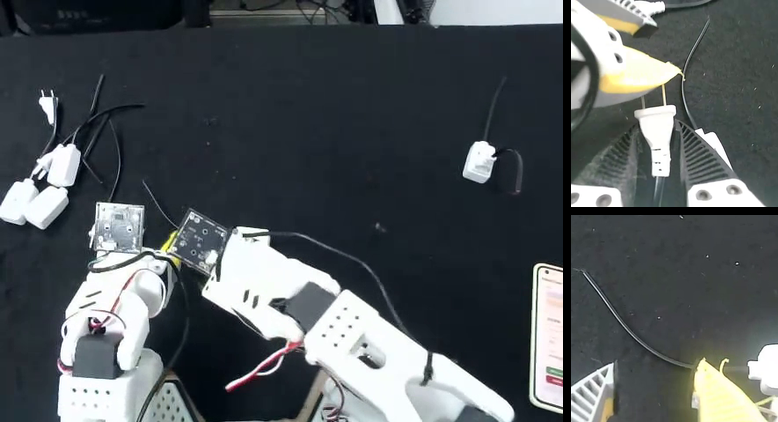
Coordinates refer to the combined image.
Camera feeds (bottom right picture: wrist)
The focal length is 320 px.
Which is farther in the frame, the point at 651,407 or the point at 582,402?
the point at 651,407

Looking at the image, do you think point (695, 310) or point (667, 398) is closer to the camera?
point (667, 398)

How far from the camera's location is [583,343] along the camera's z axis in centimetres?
20.9

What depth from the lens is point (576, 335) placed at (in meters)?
0.212

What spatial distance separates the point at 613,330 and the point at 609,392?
110 mm

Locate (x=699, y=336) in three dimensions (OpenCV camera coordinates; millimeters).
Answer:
(17, 12, 218)

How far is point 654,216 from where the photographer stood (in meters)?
0.271

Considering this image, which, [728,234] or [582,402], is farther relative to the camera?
[728,234]

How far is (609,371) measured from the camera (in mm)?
114

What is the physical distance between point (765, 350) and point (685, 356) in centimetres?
5.0

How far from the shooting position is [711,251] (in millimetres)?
256

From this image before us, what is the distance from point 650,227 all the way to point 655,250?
24 mm

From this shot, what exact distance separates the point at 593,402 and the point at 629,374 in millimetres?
101

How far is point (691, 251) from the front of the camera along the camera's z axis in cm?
25.4

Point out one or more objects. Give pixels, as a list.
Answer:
- thin black wire (622, 324)

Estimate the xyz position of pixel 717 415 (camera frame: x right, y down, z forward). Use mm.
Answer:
(13, 29, 96)

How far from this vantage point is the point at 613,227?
26.2 cm

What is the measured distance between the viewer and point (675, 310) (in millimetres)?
227
